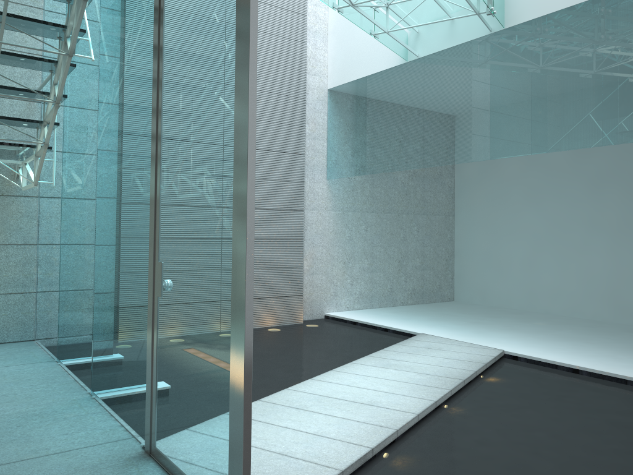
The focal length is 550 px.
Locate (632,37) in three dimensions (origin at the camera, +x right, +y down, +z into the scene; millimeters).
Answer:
(2144, -1230, 3723)

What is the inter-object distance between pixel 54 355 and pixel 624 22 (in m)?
4.65

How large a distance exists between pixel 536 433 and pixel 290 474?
1.37 m

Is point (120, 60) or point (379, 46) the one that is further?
point (379, 46)

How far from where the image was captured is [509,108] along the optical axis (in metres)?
4.49

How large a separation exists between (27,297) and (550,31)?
4.73 metres

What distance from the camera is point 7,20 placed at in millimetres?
3011

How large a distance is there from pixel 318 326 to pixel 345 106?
2.48 metres

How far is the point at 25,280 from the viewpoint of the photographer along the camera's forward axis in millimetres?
4585

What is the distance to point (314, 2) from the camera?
6423 millimetres

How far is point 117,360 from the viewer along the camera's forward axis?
8.91ft

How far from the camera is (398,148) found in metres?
5.52

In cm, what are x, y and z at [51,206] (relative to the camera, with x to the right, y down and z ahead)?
(-202, -9, 417)

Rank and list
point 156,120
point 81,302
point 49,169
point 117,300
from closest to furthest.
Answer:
1. point 156,120
2. point 117,300
3. point 81,302
4. point 49,169

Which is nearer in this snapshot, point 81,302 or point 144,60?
point 144,60

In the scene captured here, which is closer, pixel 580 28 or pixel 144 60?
pixel 144 60

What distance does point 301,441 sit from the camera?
2.45m

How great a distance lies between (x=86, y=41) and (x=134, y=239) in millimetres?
1581

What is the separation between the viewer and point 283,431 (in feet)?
8.44

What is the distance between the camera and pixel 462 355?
13.9 ft

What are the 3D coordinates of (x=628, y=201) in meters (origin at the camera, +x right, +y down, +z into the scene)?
(3.37, -0.18, 5.90)

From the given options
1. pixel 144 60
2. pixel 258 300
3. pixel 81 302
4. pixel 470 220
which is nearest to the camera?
pixel 144 60

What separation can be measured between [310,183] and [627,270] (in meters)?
3.58
